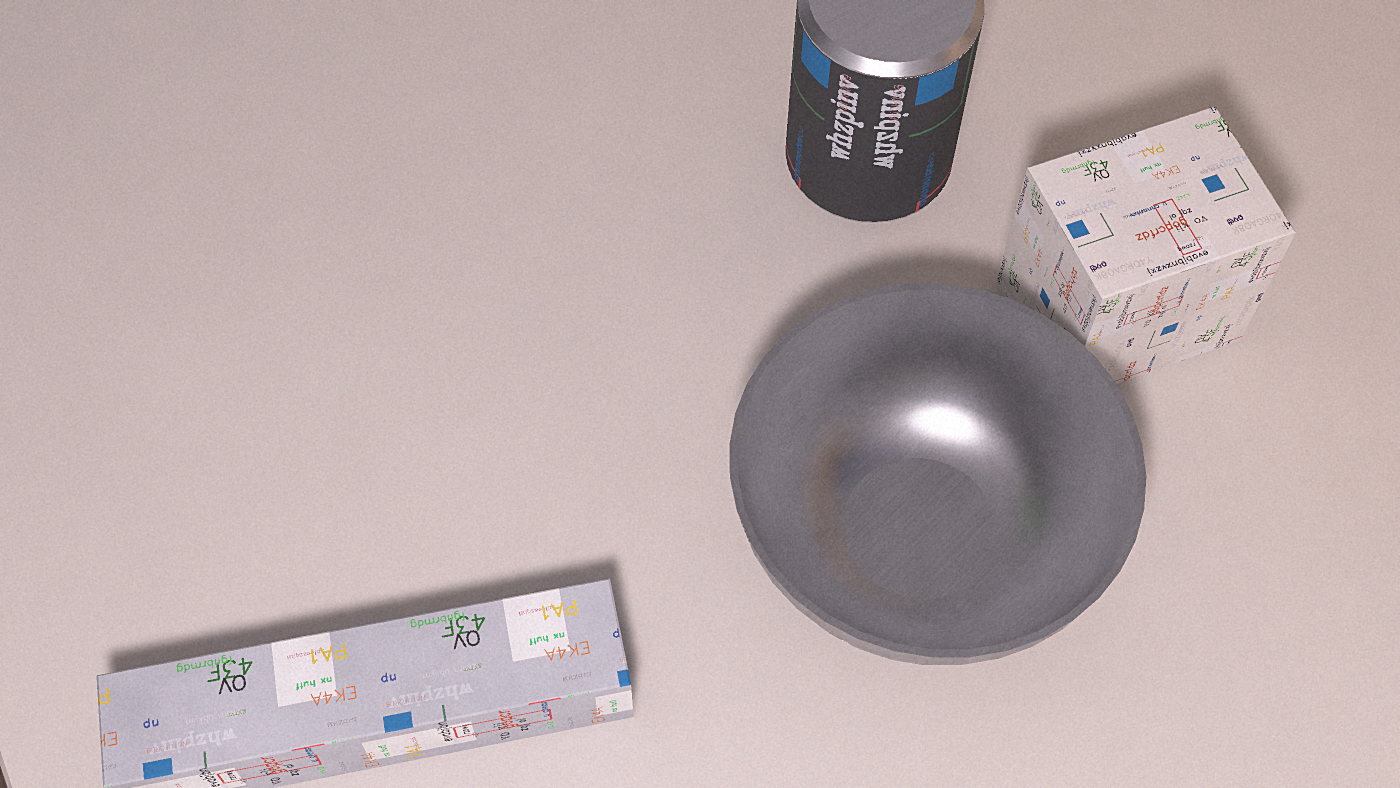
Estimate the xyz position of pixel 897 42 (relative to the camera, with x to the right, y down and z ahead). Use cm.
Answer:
(7.7, -13.6, 73.4)

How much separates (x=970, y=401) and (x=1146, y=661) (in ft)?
0.404

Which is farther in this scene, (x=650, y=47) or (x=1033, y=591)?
(x=650, y=47)

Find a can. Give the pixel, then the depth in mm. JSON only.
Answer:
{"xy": [878, 102], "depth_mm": 746}

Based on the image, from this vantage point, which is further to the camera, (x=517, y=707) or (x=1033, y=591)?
(x=1033, y=591)

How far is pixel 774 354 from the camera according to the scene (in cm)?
72.1

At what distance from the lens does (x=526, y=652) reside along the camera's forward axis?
0.692m

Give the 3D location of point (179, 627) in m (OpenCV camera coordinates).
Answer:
(-0.202, 0.091, 0.735)

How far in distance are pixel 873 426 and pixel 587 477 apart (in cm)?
11.8

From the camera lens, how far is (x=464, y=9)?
880 millimetres

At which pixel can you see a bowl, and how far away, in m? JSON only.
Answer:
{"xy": [936, 473], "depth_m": 0.764}

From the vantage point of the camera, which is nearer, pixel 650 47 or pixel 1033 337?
pixel 1033 337

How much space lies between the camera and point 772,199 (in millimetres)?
831

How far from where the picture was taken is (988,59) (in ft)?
2.849

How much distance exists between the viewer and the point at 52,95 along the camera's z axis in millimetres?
856

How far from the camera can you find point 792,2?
0.883 m

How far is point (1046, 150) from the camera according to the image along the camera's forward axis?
84.5cm

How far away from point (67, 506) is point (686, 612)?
25.2 centimetres

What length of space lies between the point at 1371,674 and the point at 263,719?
418 mm
